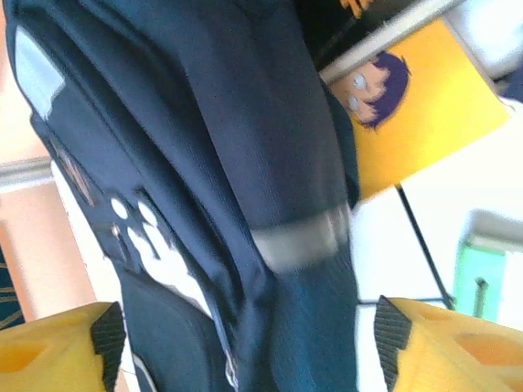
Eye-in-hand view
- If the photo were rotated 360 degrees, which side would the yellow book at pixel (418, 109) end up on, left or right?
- right
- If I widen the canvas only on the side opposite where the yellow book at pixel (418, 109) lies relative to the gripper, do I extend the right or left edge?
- left
